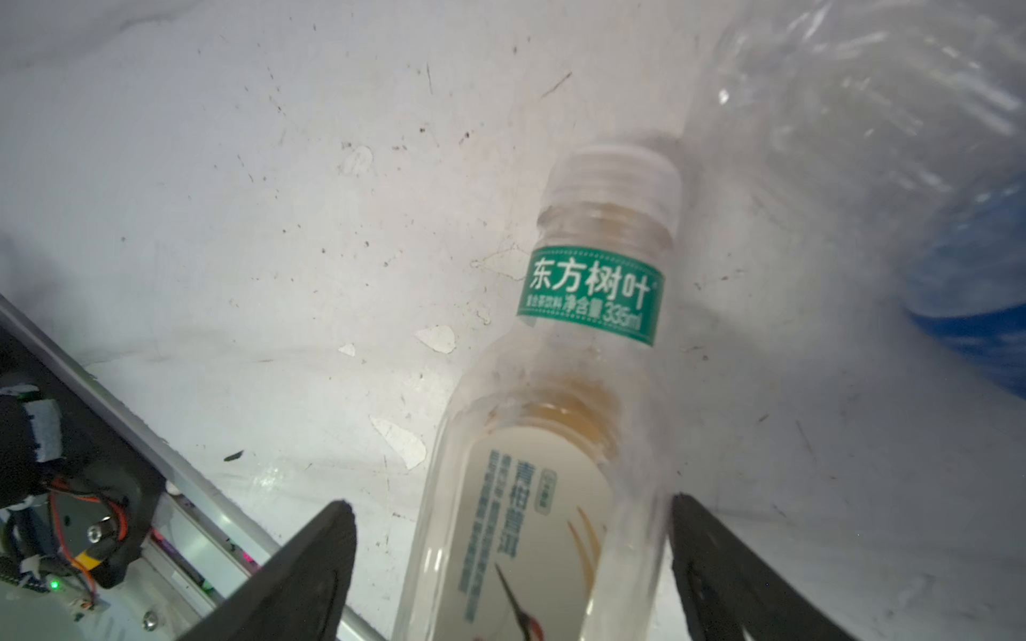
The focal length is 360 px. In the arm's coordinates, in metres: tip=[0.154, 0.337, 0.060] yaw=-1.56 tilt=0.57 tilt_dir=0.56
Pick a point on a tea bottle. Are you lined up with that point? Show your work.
Tea bottle: at (554, 444)
Spot straight below the gripper: (503, 515)
Gap right in the image ≈ 0.015 m
Gap up in the image ≈ 0.023 m
Image right, in the arm's axes = (cos(yaw), sin(yaw)) = (cos(-1.56), sin(-1.56)) = (0.011, -1.000)
Image up, in the arm's axes = (-sin(yaw), cos(yaw)) = (1.000, 0.011)
Move = gap right × image right + gap up × image up = 0.015 × (0.011, -1.000) + 0.023 × (1.000, 0.011) = (0.023, -0.015) m
New position = tip + move = (0.154, 0.337) + (0.023, -0.015) = (0.177, 0.322) m
Length of the move = √(0.023² + (-0.015)²) = 0.027 m
Lined up (within 0.02 m)? 0.027 ≥ 0.02, so no
